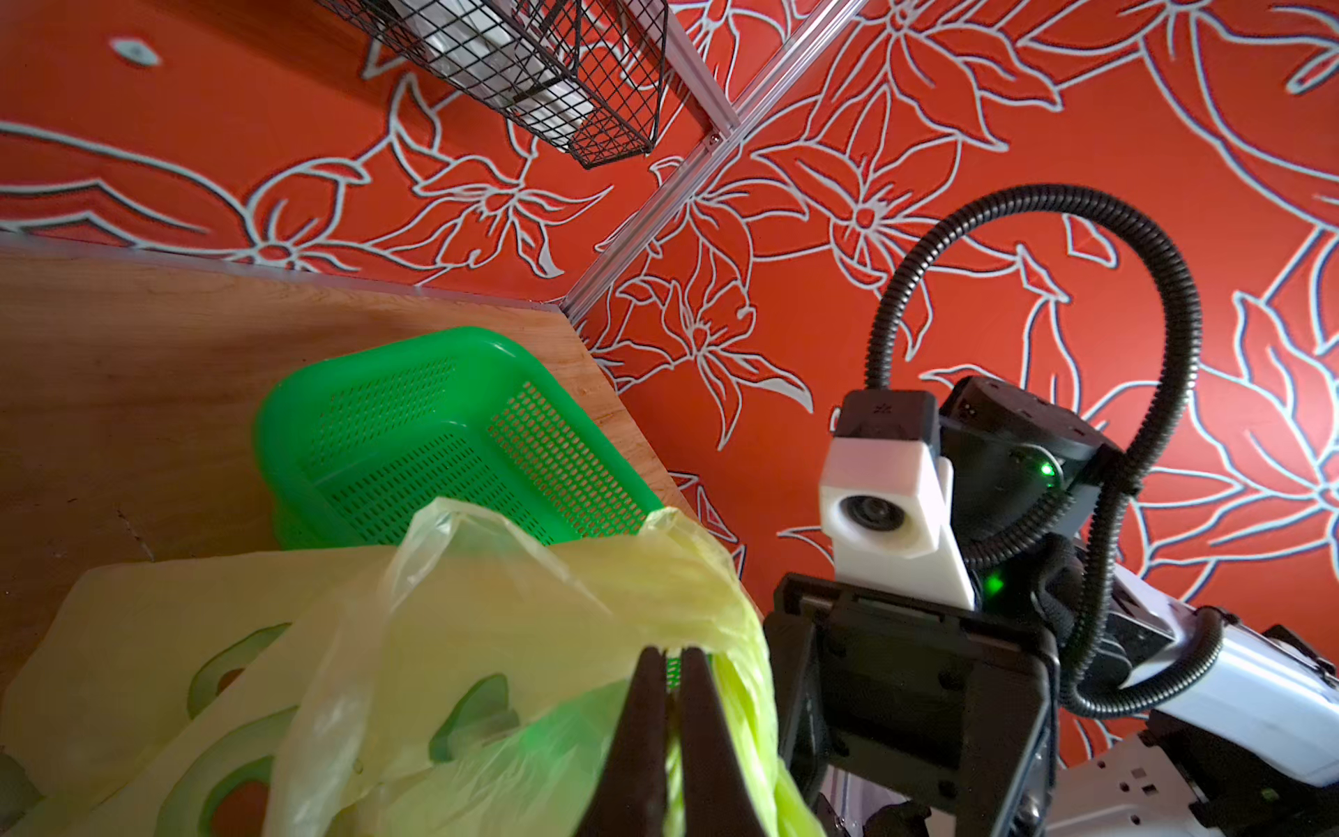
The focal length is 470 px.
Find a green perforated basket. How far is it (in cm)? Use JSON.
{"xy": [420, 420], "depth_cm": 43.0}
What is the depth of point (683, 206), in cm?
77.4
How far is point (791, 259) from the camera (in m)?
0.714
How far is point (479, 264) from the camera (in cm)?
62.8
